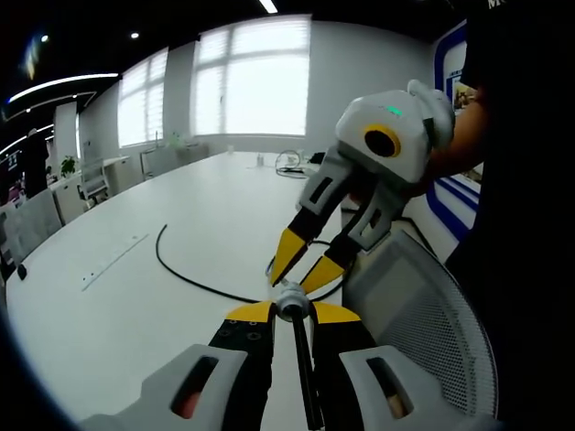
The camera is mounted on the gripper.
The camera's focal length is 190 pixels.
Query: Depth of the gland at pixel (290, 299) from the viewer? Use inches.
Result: Maybe 4.4in.
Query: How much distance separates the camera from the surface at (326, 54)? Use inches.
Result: The camera is 65.9in from the surface at (326, 54).
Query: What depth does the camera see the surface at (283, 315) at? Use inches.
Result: Estimated at 4.3in.
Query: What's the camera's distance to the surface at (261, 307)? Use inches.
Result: It's roughly 4.0in from the lens.
